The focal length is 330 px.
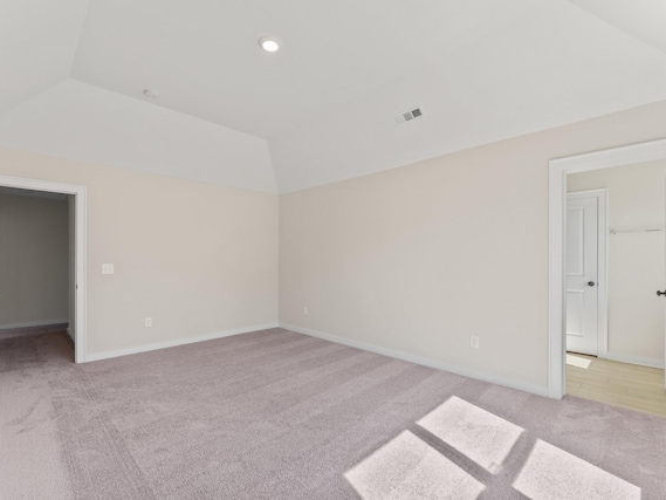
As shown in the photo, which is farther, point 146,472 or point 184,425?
point 184,425

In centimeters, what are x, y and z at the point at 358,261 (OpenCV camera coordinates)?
(37, 17, 465)

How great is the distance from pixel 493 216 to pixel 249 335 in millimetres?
3967

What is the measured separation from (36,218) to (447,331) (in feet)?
25.1

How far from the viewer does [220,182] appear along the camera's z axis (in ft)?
16.8

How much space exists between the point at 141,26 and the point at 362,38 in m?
1.66

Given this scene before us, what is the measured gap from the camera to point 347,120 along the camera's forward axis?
3.86 metres

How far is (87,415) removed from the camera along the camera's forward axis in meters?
2.58

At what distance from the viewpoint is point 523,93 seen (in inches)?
111

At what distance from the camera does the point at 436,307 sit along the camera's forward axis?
150 inches

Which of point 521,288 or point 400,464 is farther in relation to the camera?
point 521,288

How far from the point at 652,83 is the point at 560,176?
2.71ft

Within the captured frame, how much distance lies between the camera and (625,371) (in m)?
3.67

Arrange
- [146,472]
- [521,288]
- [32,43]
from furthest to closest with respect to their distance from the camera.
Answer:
[521,288] → [32,43] → [146,472]

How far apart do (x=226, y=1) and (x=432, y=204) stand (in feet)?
9.01

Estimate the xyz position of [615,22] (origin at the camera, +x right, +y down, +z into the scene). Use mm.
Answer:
(1832, -1474, 2138)

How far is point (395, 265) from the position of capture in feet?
13.8

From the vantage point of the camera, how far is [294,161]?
4.98m

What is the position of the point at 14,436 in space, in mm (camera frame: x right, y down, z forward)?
(-2231, 1305, 2256)

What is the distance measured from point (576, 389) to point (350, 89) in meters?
3.71

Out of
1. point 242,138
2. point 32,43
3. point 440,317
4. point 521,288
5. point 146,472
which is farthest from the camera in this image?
point 242,138

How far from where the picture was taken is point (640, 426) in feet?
8.07

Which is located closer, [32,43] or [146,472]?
[146,472]
